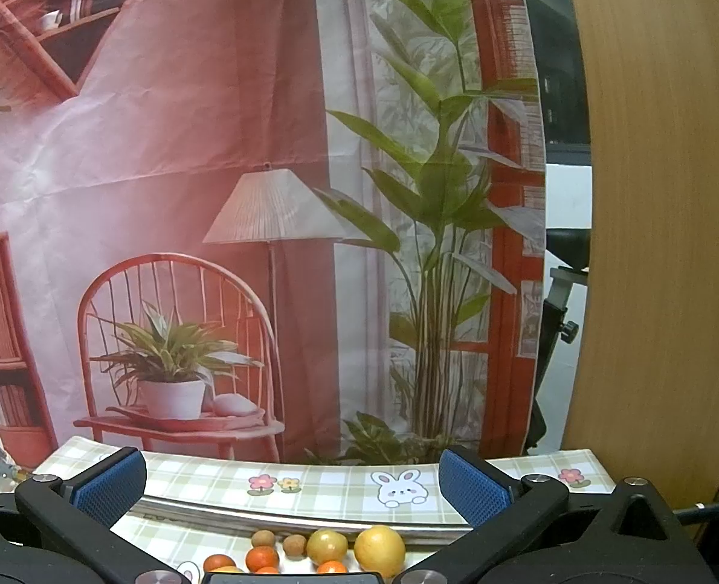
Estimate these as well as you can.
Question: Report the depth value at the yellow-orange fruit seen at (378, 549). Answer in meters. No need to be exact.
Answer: Approx. 0.45 meters

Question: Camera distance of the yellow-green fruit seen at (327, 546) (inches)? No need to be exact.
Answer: Approx. 18 inches

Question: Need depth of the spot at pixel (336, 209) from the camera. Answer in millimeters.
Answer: Approx. 800 millimeters

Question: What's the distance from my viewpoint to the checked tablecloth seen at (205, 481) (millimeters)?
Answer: Approx. 638 millimeters

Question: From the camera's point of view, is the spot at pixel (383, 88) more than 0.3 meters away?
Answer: Yes

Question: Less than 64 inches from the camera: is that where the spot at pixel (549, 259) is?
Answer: Yes

